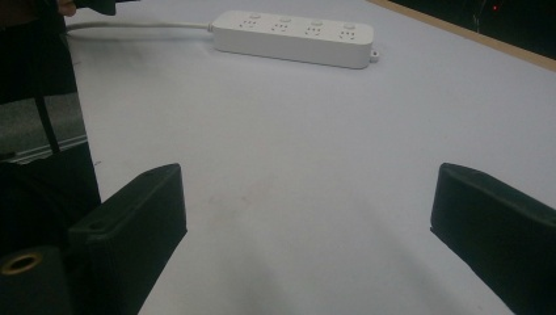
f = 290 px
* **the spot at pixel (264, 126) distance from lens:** 0.259 metres.
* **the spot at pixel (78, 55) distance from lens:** 0.350 metres.
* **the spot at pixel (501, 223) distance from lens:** 0.069 metres.
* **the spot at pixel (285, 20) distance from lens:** 0.370 metres.
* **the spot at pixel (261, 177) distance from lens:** 0.215 metres.
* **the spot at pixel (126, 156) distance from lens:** 0.226 metres.
